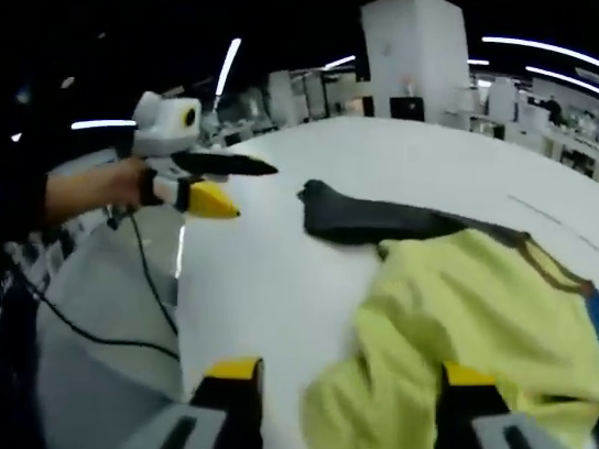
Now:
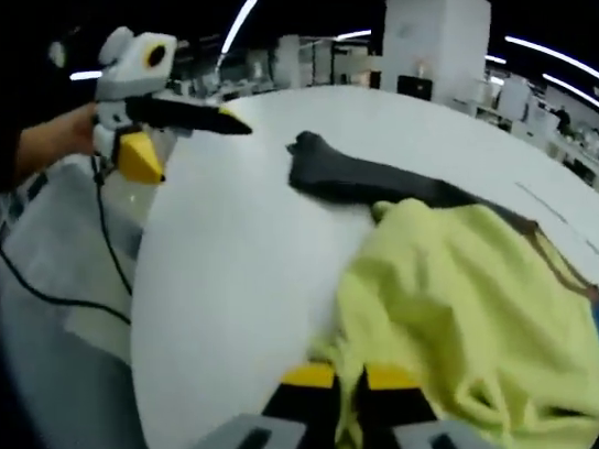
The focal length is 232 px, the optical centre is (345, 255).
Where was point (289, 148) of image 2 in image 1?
[299, 195]
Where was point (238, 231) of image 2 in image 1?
[266, 279]
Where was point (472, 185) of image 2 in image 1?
[466, 207]
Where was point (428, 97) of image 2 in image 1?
[421, 115]
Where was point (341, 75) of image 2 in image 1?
[335, 104]
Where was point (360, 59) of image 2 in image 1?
[350, 86]
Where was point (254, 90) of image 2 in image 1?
[254, 129]
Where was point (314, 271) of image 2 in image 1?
[334, 307]
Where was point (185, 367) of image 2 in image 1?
hidden
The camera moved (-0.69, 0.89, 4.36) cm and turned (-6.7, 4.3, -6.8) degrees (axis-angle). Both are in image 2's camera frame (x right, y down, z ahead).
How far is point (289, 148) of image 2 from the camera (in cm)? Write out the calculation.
Same point in image 1: (299, 195)
Lens distortion: too large to triangulate
Estimated depth ≈ 36.8 cm
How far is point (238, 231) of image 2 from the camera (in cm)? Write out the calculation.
Same point in image 1: (266, 279)
Lens distortion: too large to triangulate
Estimated depth ≈ 21.2 cm
